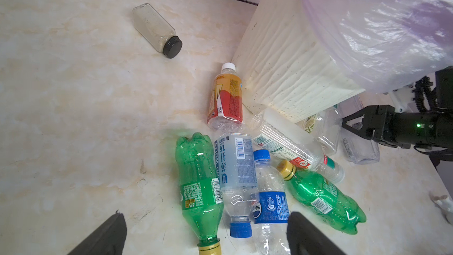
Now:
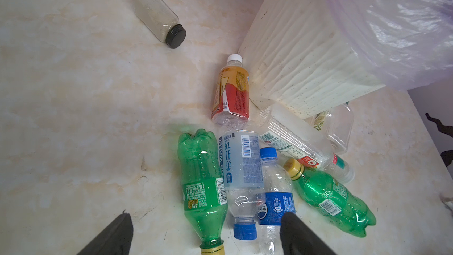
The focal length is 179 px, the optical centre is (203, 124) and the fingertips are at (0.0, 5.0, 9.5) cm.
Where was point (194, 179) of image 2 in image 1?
[191, 180]
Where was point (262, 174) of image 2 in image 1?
[256, 174]
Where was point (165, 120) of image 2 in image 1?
[162, 125]
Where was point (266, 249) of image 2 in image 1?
[261, 248]
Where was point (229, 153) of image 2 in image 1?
[224, 155]
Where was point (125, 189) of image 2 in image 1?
[125, 191]
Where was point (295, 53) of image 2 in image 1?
[283, 61]
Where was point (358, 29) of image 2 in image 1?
[334, 40]
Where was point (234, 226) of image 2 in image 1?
[230, 225]
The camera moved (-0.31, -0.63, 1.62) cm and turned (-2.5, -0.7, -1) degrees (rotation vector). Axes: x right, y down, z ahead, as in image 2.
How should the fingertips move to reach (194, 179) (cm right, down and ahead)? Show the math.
Match in image 1: (191, 180)
Lens distortion: small
Without the rotation = (191, 180) rotated by (2.5, 0.7, 1) degrees = (192, 171)
Disparity in y = 171 - 179 = -8 px, too small to triangulate
Depth ≈ 23.2 cm
Right of the camera ≈ -1.2 cm
Down from the camera ≈ 6.7 cm
From the fingertips = (right, down, depth) - fingertips = (-1.2, 6.7, 23.2) - (0.0, 5.0, 9.5) = (-1.2, 1.7, 13.7) cm
Between the fingers? no
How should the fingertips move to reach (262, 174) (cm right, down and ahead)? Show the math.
Match in image 1: (256, 174)
Lens distortion: small
Without the rotation = (256, 174) rotated by (2.5, 0.7, 1) degrees = (257, 167)
Disparity in y = 167 - 174 = -7 px, too small to triangulate
Depth ≈ 27.5 cm
Right of the camera ≈ 9.0 cm
Down from the camera ≈ 7.2 cm
From the fingertips = (right, down, depth) - fingertips = (9.0, 7.2, 27.5) - (0.0, 5.0, 9.5) = (9.0, 2.2, 18.0) cm
Between the fingers? no
